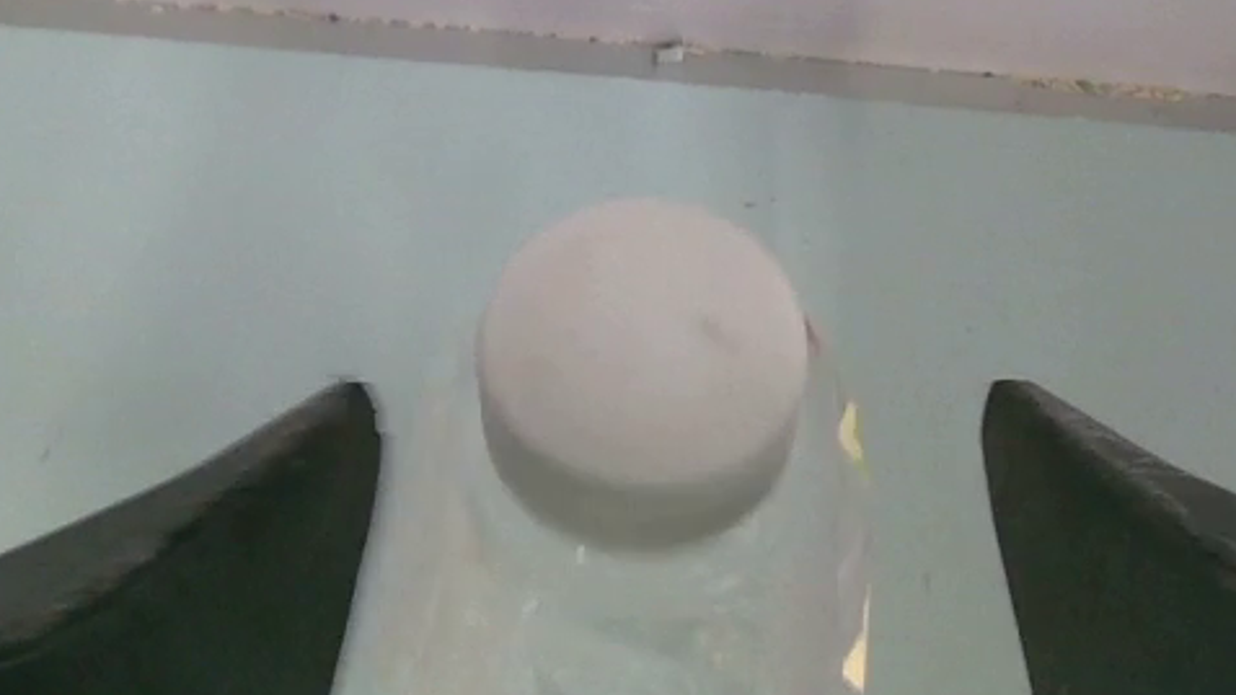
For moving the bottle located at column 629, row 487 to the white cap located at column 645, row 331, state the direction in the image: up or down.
up

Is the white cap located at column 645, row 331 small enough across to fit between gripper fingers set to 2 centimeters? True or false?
false

